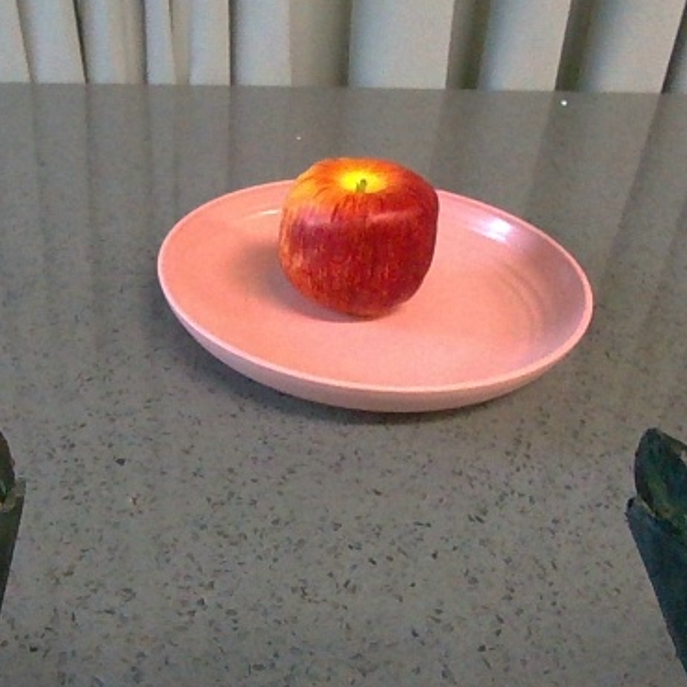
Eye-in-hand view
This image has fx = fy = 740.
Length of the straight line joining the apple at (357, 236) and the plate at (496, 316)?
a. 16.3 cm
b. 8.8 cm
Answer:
b.
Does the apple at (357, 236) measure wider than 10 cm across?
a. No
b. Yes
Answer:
a.
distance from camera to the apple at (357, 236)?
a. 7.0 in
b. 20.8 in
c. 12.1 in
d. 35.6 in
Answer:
c.
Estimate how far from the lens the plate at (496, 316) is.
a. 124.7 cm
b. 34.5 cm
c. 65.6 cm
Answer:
b.
